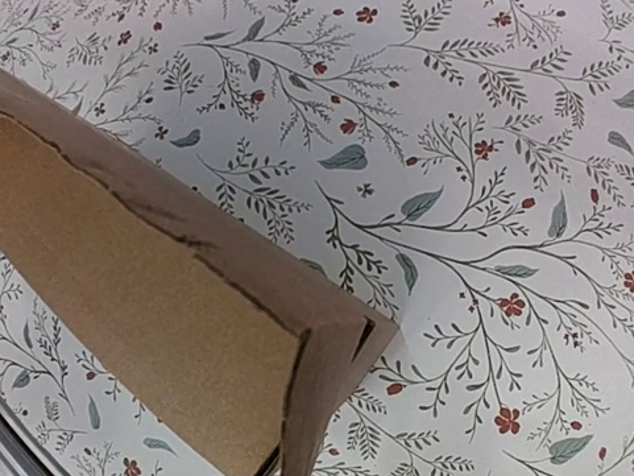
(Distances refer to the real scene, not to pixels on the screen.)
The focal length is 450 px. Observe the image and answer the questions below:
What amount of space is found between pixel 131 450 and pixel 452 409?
0.251 m

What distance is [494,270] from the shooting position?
278 mm

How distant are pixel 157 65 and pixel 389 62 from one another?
0.205 meters

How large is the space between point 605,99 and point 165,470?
0.438 metres

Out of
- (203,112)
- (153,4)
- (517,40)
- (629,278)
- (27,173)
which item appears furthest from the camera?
(153,4)

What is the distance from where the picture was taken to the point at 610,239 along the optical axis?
0.859 ft

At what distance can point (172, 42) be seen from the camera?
1.214 ft

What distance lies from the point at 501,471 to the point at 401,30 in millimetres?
324

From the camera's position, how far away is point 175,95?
358 mm

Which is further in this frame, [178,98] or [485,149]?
[178,98]

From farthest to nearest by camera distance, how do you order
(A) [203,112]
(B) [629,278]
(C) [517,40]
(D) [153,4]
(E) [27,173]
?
(D) [153,4]
(A) [203,112]
(C) [517,40]
(B) [629,278]
(E) [27,173]

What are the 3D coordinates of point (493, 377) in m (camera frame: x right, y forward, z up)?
(0.115, 0.266, -0.088)

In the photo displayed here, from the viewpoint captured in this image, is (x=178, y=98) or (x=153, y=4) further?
(x=153, y=4)

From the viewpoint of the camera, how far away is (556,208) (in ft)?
0.899

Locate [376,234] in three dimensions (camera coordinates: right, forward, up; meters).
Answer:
(0.040, 0.300, 0.003)

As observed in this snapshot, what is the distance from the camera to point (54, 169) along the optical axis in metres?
0.153

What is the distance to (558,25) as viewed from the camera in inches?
11.50

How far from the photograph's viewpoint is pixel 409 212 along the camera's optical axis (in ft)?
0.974

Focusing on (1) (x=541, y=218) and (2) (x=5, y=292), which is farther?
(2) (x=5, y=292)

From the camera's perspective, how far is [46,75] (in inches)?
16.11

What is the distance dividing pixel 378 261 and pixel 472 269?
62mm

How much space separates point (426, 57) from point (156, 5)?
10.45 inches

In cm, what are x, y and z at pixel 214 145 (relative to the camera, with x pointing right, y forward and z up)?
(-7.9, 34.0, 7.2)
